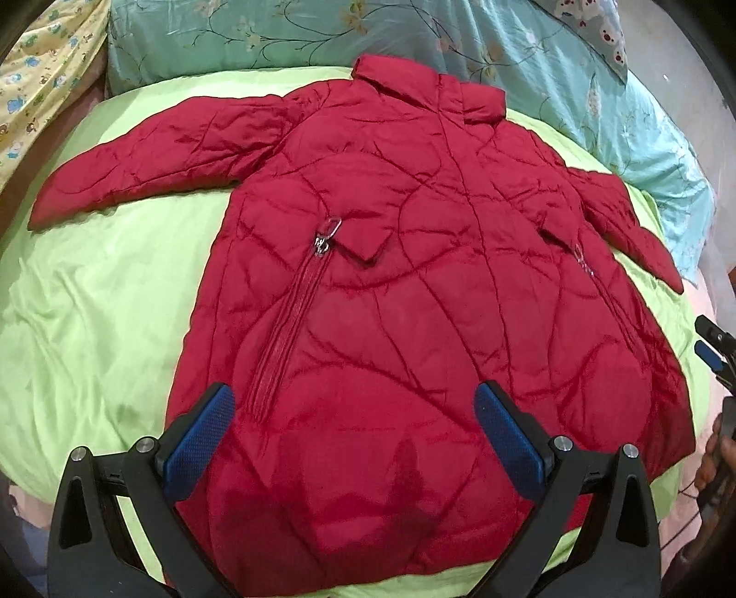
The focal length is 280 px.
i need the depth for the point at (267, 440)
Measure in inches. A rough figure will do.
6 inches
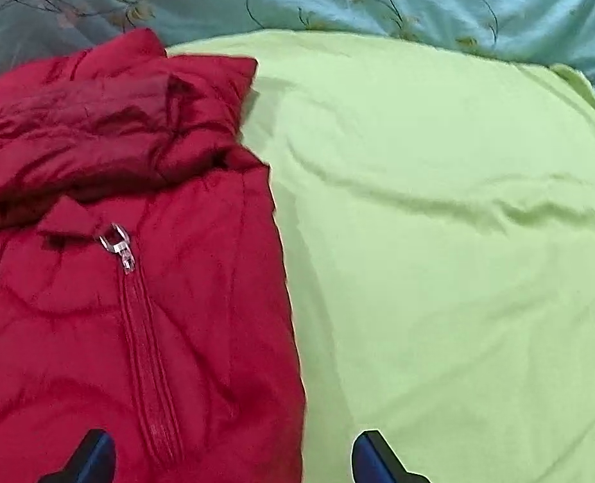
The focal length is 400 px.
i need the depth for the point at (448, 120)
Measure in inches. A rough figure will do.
15 inches
